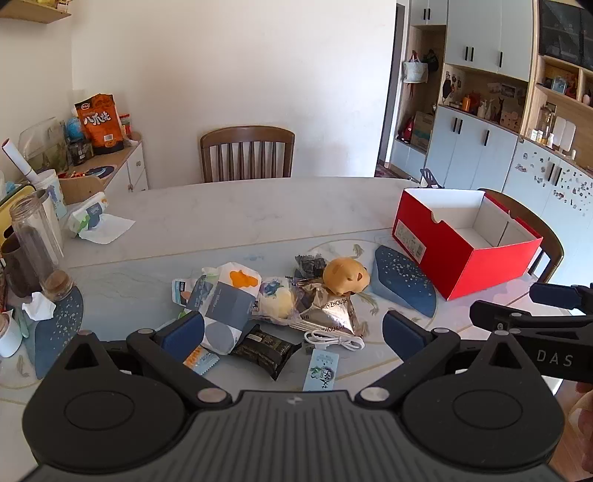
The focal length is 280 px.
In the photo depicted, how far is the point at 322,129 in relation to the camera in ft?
4.415

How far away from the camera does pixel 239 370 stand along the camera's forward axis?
298 mm

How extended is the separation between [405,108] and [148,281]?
10.592ft

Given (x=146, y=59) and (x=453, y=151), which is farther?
(x=453, y=151)

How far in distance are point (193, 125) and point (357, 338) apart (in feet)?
3.881

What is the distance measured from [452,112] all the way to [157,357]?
282.2cm

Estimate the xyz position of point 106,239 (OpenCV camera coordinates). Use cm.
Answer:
(-38.6, -1.9, 47.9)

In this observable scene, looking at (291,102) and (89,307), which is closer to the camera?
(89,307)

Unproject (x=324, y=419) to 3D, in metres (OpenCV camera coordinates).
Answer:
(0.007, 0.038, 0.053)

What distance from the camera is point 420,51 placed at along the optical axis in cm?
235.1

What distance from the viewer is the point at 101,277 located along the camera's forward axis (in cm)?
39.9

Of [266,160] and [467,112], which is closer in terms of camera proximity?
[266,160]

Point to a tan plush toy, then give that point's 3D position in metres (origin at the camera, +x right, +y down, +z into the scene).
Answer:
[346, 276], at (0.065, 0.034, 0.339)

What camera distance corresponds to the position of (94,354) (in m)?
0.068

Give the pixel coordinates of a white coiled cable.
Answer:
(333, 339)

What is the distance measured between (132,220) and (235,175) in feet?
2.787

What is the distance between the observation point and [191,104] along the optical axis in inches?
42.23

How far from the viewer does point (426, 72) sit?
2.387 m

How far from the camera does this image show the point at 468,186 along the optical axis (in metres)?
2.103
